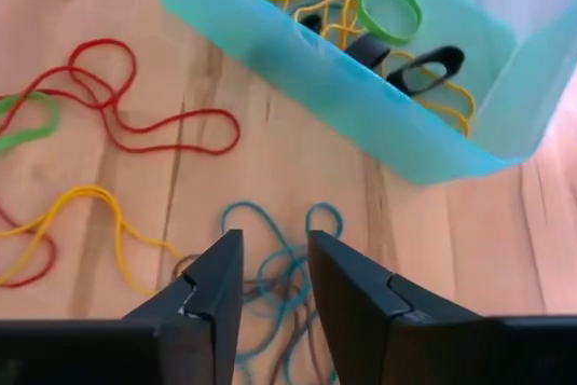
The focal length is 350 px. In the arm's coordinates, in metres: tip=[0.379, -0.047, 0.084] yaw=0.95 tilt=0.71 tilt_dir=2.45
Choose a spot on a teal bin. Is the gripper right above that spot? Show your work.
Teal bin: pixel (522, 35)
Spot straight below the gripper: (258, 278)
Gap right in the picture ≈ 0.208 m
Gap up in the picture ≈ 0.187 m
Picture right, in the arm's axes = (cos(yaw), sin(yaw)) = (cos(0.95), sin(0.95)) = (0.582, 0.813)
Picture up, in the arm's axes = (-sin(yaw), cos(yaw)) = (-0.813, 0.582)
Move = gap right × picture right + gap up × picture up = 0.208 × (0.582, 0.813) + 0.187 × (-0.813, 0.582) = (-0.031, 0.278) m
New position = tip + move = (0.379, -0.047) + (-0.031, 0.278) = (0.348, 0.231) m
Distance to move = √((-0.031)² + 0.278²) = 0.280 m
Lined up (within 0.02 m)? 0.280 ≥ 0.02, so no
